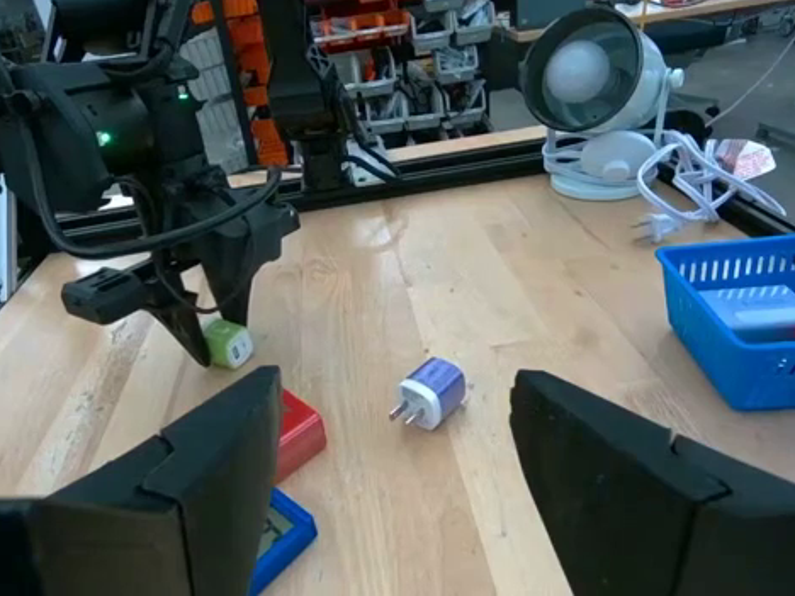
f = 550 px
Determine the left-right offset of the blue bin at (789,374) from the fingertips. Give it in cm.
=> 23.0 cm to the right
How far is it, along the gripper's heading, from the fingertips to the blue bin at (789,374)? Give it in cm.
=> Approximately 16.2 cm
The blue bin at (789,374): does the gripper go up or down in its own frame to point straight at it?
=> Down
